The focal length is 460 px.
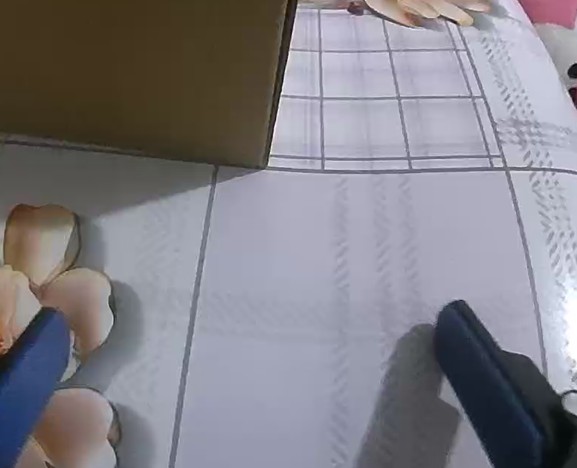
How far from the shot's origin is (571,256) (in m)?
0.131

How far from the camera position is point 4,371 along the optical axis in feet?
0.244

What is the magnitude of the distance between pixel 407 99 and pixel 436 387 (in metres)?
0.105

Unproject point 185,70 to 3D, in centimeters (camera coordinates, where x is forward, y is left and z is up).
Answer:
(11.2, 2.7, 4.3)

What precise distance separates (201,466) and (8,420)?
2.00 inches

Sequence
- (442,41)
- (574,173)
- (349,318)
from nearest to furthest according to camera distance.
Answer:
1. (349,318)
2. (574,173)
3. (442,41)

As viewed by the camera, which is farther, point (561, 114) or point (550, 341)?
point (561, 114)

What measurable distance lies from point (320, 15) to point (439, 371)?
0.529 ft

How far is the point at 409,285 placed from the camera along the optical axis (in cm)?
12.9

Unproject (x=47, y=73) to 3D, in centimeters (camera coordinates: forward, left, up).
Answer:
(11.4, 7.0, 4.6)

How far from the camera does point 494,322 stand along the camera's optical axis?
0.121 metres

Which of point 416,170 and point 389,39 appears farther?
point 389,39

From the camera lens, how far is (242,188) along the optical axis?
145mm

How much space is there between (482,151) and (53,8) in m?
0.143

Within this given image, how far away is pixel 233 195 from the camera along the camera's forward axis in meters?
0.144

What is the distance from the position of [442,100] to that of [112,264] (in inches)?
5.17

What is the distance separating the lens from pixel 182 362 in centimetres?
11.7

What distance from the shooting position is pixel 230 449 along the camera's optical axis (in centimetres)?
10.7

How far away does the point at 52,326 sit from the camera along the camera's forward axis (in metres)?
0.095

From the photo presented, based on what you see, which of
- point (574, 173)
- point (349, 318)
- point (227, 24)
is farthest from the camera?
point (574, 173)

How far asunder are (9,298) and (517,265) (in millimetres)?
154

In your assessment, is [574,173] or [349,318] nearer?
[349,318]

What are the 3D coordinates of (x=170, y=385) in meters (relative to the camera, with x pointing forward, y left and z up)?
(0.113, 0.030, -0.040)
